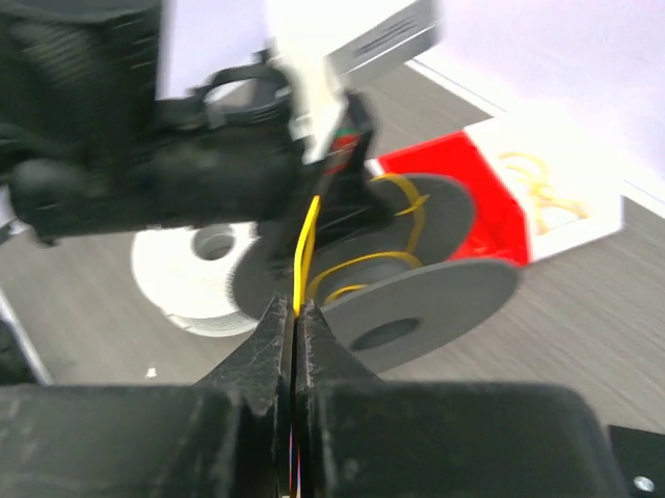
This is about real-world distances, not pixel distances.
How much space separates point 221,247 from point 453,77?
47.5cm

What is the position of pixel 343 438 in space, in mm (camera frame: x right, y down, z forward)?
(1, 15, 35)

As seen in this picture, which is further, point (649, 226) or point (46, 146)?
point (649, 226)

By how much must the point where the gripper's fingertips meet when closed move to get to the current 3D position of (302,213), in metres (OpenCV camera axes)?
(-0.002, -0.036, 0.060)

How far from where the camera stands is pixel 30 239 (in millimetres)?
632

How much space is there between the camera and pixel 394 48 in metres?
0.16

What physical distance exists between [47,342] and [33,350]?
0.02m

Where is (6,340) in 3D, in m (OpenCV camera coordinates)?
(-0.413, 0.117, 0.539)

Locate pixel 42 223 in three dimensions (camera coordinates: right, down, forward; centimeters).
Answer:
(-11.0, -1.0, 16.3)

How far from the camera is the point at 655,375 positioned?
1.635ft

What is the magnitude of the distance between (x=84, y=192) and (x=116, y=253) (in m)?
0.50

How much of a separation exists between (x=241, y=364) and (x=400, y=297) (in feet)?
0.61

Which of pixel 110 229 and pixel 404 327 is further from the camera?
pixel 404 327

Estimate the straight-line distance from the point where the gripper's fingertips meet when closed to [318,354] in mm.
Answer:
55

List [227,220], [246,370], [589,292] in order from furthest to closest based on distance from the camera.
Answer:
[589,292]
[227,220]
[246,370]

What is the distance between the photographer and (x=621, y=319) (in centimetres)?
53.1

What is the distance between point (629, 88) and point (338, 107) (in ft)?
1.78

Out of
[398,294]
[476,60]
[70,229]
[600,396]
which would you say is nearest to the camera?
[70,229]

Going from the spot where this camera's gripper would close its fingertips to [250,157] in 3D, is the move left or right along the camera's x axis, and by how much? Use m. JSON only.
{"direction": "left", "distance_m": 0.022}

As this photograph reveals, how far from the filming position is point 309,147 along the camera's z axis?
0.606 feet

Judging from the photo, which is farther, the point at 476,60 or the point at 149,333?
the point at 476,60

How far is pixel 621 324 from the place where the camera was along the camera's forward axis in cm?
52.8

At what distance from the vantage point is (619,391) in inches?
19.36

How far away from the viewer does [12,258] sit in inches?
24.28

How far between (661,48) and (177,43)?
2.130ft

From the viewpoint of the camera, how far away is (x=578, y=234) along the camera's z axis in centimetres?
54.8

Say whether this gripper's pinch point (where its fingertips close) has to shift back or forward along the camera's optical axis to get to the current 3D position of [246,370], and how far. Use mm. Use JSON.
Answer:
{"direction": "back", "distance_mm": 64}
